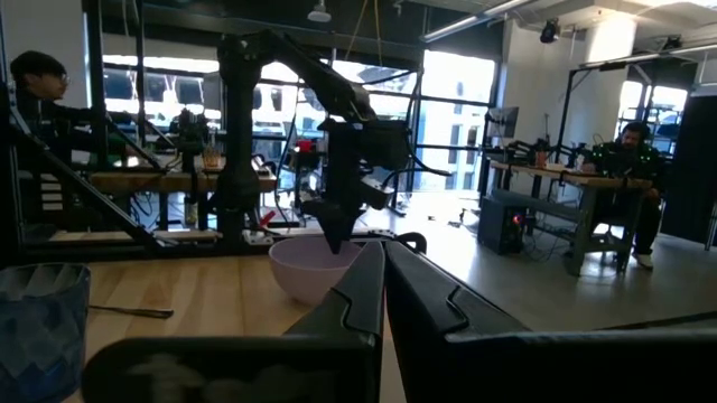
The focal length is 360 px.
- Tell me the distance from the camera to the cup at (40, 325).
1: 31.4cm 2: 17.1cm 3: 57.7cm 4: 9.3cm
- 1
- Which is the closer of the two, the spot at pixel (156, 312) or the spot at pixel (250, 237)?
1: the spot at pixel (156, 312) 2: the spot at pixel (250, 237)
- 1
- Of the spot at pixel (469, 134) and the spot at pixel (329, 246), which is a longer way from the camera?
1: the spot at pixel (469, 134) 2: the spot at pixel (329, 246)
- 1
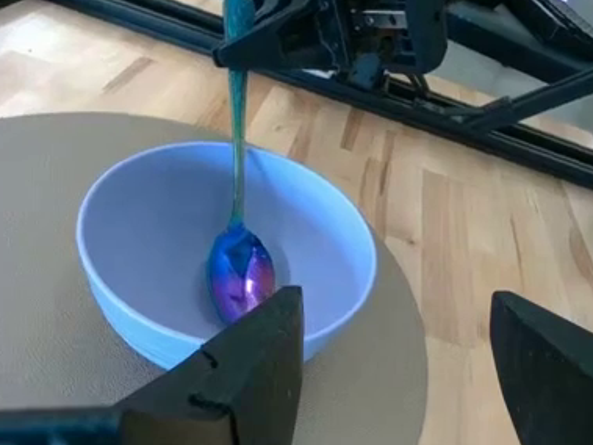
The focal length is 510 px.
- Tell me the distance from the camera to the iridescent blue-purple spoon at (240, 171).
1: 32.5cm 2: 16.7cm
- 1
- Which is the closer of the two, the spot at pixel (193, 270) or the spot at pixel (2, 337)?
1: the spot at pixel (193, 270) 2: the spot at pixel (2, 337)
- 2
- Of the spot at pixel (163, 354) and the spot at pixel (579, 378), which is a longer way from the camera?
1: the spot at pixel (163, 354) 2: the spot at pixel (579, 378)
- 1
